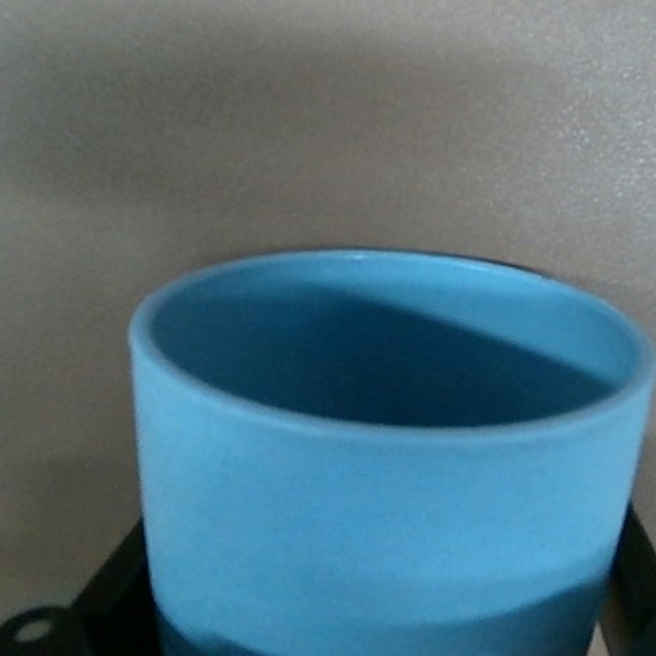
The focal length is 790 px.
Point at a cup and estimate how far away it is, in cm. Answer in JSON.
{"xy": [391, 438], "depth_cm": 9.4}
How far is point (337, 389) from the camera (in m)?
0.159
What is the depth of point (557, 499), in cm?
10.5
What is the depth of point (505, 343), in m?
0.155
